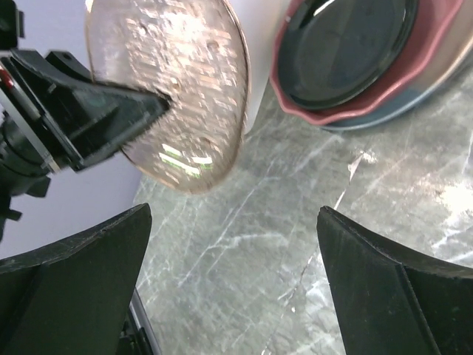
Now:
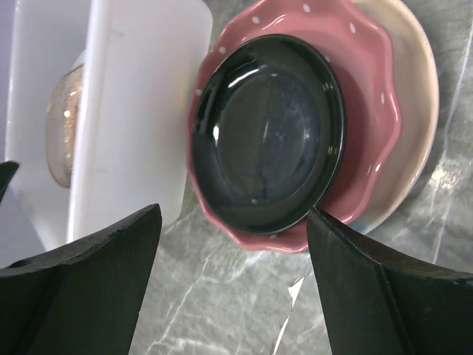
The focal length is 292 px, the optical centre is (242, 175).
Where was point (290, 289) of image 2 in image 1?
[349, 166]
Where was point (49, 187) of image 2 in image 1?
hidden
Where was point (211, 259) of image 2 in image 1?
[277, 161]
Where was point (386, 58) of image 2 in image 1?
out of view
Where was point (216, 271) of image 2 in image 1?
[280, 169]
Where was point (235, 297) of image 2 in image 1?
[295, 187]
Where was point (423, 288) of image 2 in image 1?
on the gripper
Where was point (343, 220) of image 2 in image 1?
[407, 76]
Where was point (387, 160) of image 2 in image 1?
[450, 26]
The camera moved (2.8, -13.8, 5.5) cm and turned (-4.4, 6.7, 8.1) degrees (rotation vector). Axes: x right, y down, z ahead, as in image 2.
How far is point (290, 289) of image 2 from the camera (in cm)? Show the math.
Match in image 1: (349, 166)
Lens distortion: small
Without the rotation = (349, 166) rotated by (4.4, -6.7, -8.1) degrees = (309, 132)
Shift in y = 132 - 289 = -157 px
Pixels from centre = 132 - 175 = -43 px
Depth = (focal length * move down - pixels from centre * move ahead) / shift = (292 * (-13.8) - (-43) * 5.5) / (-157) = (-4029.6 - (-236.5)) / (-157) = -3793.1 / (-157) = 24.2 cm
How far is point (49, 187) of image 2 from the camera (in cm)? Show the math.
Match in image 1: hidden, so can't triangulate
Depth ~ 41.5 cm
